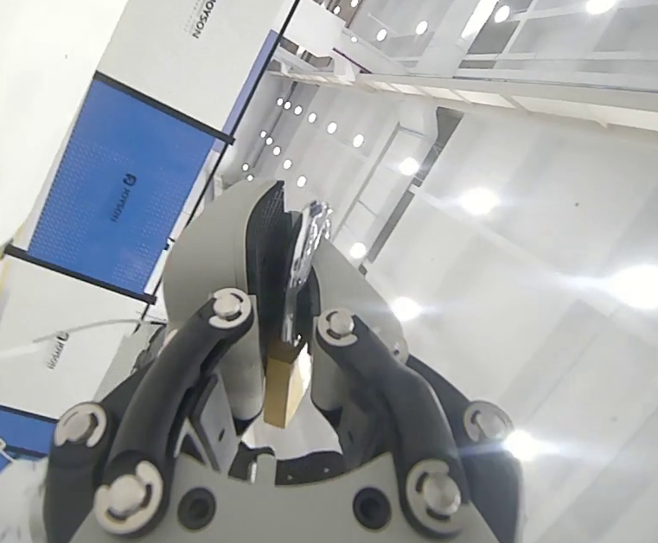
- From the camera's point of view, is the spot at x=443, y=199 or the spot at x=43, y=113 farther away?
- the spot at x=443, y=199
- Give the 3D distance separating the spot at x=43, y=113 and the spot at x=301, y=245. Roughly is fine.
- 45 centimeters
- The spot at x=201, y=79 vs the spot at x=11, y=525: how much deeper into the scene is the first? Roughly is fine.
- 241 centimeters
